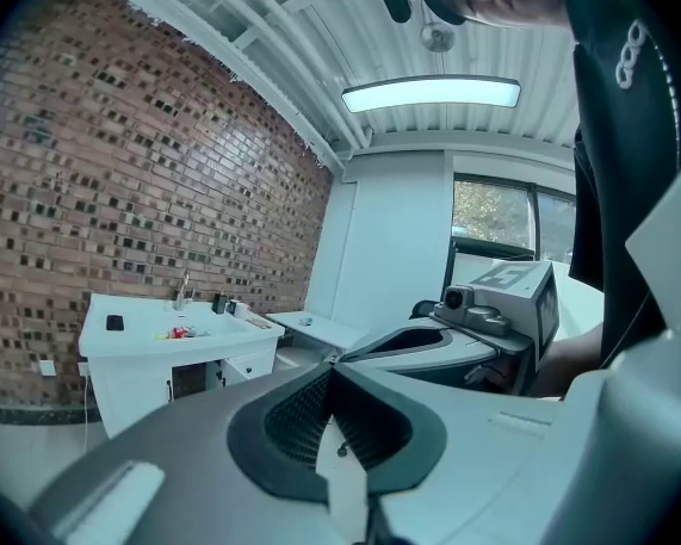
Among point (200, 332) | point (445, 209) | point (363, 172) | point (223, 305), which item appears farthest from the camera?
point (363, 172)

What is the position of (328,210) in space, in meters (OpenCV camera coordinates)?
(-0.144, -0.774, 2.170)

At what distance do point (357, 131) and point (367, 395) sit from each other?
2157 millimetres

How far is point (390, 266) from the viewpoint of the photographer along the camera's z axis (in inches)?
68.75

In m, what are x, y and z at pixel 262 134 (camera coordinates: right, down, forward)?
(-0.621, -1.144, 1.194)

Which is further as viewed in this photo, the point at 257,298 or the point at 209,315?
the point at 257,298

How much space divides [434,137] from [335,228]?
4.987ft

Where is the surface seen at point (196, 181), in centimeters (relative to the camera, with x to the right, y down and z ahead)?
(-88.7, -57.3, 86.1)

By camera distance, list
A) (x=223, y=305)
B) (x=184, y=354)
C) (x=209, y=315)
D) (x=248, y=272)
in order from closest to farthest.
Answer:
(x=184, y=354) → (x=209, y=315) → (x=223, y=305) → (x=248, y=272)

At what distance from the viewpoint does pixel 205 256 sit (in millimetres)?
1018

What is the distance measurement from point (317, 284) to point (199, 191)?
147.2cm

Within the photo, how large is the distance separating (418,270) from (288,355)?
142.4cm

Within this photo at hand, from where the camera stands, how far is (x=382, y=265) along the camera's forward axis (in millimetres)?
1780

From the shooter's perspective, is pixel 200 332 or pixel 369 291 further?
pixel 369 291

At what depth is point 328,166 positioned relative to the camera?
2092 millimetres

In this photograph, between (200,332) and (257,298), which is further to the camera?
(257,298)

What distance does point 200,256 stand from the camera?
3.242 ft

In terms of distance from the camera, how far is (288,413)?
6.2cm

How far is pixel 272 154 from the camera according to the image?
1336 mm

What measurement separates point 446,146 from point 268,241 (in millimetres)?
2055

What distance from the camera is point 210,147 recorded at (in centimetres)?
87.4

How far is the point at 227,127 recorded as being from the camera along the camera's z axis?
0.925 m

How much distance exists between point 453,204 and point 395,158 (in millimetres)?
861
